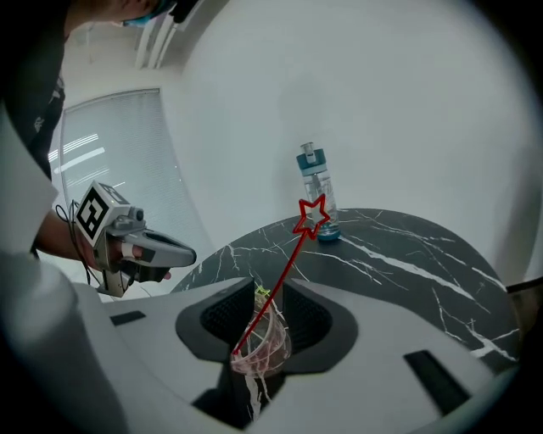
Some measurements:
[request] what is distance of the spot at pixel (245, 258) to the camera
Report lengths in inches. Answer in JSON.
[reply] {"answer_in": 15.5}
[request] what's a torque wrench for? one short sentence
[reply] It tightens bolts to a set torque so they aren't too loose or too tight.
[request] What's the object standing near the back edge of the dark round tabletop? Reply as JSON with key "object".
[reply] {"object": "water bottle"}
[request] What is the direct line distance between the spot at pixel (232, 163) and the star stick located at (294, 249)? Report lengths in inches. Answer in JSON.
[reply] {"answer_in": 28.1}
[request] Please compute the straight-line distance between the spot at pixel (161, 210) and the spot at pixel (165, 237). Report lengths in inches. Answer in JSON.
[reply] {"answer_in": 41.3}
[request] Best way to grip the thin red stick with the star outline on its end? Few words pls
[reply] gently, by the shaft
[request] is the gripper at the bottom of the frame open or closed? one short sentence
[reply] The gripper looks closed, with its jaws around a pinkish mesh-like item.
